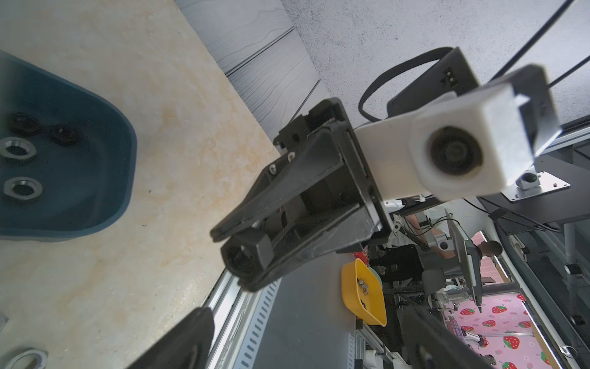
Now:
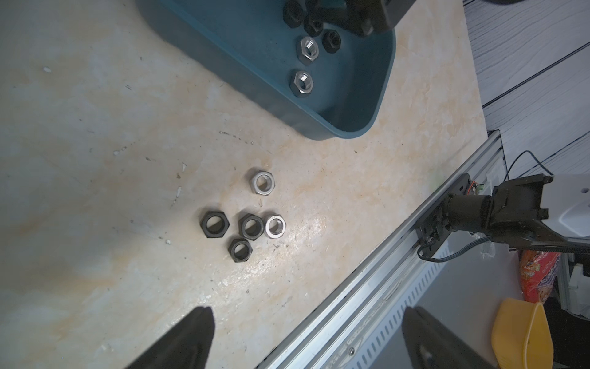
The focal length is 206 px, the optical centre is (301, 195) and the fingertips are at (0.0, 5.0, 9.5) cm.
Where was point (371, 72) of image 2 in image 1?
[121, 155]
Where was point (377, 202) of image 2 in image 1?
[191, 258]
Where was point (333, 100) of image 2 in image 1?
[89, 189]
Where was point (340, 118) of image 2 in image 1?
[101, 205]
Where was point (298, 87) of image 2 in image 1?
[13, 196]
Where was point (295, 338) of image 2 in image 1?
out of view
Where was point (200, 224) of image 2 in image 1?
out of view
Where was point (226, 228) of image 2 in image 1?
out of view
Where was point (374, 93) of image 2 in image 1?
[125, 175]
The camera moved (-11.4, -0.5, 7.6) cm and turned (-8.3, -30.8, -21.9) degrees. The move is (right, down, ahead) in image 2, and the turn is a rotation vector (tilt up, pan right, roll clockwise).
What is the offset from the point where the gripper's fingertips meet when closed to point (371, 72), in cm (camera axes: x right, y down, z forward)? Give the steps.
Match in image 1: (121, 155)
Lens distortion: small
Corrected for the turn = (121, 155) rotated by (8.3, 30.8, 21.9) degrees = (283, 101)
Shift in x = 283 − 371 = -88 px
Pixels from centre = 283 − 301 = -18 px
Depth = (focal length × move right − pixels from centre × move ahead) ÷ shift = (206 × (-11.4) − (-18) × 7.6) ÷ (-88) = (-2348.4 − (-136.8)) ÷ (-88) = -2211.6 ÷ (-88) = 25.1 cm
Right of the camera ≈ 8.5 cm
Down from the camera ≈ -14.1 cm
Offset = (right, down, depth) − fingertips = (8.5, -14.1, 25.1) − (0.0, 5.0, 9.5) = (8.5, -19.1, 15.6) cm
Between the fingers? no
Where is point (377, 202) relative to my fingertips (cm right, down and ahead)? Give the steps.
Match in image 1: (191, 258)
Lens distortion: small
Corrected for the turn = (191, 258) rotated by (8.3, 30.8, 21.9) degrees = (302, 202)
Shift in x = 302 − 377 = -75 px
Pixels from centre = 302 − 301 = 1 px
Depth = (focal length × move right − pixels from centre × move ahead) ÷ shift = (206 × (-11.4) − 1 × 7.6) ÷ (-75) = (-2348.4 − 7.6) ÷ (-75) = -2356 ÷ (-75) = 31.4 cm
Right of the camera ≈ 11.5 cm
Down from the camera ≈ 0.9 cm
Offset = (right, down, depth) − fingertips = (11.5, 0.9, 31.4) − (0.0, 5.0, 9.5) = (11.5, -4.1, 21.9) cm
Between the fingers? no
